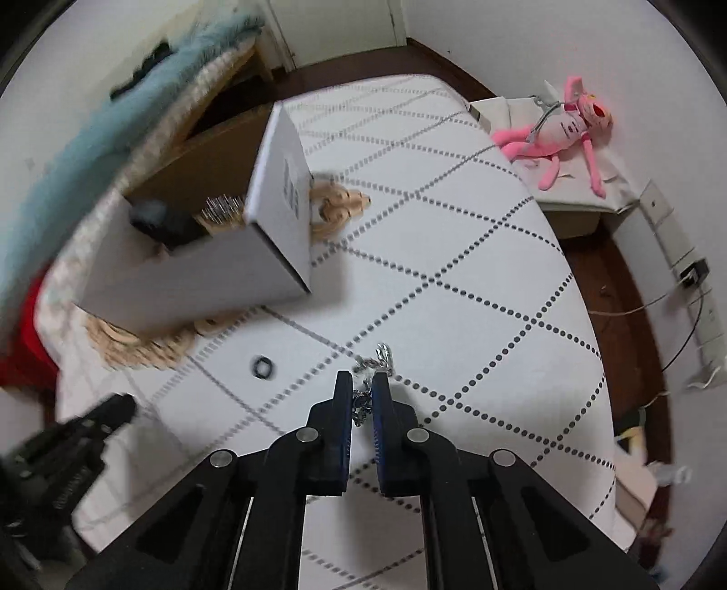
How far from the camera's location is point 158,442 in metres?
0.149

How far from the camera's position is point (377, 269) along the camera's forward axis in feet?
0.543

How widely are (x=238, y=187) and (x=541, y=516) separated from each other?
0.899 ft

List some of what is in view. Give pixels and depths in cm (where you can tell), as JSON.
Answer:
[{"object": "silver chain", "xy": [381, 360]}, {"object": "pink toy", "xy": [564, 132], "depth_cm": 42.0}]

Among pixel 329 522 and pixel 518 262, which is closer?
pixel 329 522

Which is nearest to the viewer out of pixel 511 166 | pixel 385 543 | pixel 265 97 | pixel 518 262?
pixel 385 543

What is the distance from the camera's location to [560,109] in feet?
1.342

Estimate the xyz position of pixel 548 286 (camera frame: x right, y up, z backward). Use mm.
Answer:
(109, 13, -138)

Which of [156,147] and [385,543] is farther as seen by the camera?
[156,147]

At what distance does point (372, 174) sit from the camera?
0.199m

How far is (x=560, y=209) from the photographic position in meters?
0.441

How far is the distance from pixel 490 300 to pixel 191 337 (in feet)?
0.649

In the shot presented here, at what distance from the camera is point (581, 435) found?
0.338ft

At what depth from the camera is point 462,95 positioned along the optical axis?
0.949 m

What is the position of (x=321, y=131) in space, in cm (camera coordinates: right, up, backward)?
(-4.0, 17.9, -24.0)

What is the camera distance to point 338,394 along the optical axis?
10.5 cm

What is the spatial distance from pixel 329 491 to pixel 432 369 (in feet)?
0.284

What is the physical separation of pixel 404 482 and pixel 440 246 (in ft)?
0.441
